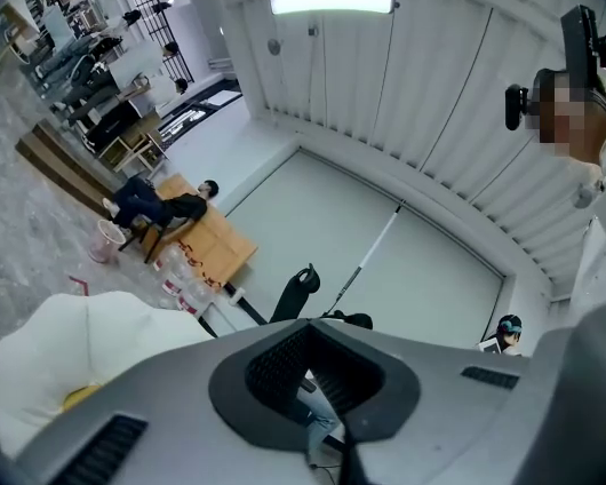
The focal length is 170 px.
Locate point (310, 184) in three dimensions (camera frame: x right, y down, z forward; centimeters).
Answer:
(9.3, -73.1, 210.7)

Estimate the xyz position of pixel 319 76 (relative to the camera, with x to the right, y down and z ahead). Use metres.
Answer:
(0.184, -1.904, 1.487)

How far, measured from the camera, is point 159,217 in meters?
1.353

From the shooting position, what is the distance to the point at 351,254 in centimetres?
172.9

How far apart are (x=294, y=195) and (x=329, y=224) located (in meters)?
0.590

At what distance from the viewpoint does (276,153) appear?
7.002 feet

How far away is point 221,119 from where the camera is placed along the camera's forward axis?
2731 mm

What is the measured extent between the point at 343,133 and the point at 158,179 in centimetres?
282.1

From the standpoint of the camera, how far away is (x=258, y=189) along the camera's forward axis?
2.150m

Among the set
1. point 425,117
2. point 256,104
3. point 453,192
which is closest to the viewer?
point 425,117

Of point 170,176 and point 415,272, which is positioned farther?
point 170,176

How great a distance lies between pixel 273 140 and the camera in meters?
2.257

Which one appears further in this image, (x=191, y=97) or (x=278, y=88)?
(x=191, y=97)

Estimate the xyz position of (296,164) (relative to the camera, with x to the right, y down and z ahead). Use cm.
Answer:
(-9.0, -109.2, 226.7)

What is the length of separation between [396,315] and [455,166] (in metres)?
1.622

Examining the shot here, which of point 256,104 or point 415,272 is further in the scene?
point 256,104

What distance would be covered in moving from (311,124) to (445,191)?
1987 millimetres

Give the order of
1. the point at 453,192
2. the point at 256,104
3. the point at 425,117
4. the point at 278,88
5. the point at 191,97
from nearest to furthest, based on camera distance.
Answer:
the point at 425,117, the point at 453,192, the point at 278,88, the point at 256,104, the point at 191,97

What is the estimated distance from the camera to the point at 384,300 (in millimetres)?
1529

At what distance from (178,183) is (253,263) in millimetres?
1605

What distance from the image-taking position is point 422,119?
3.966 ft

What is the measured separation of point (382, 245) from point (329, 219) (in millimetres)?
640

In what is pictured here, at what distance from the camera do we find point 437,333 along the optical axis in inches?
52.67
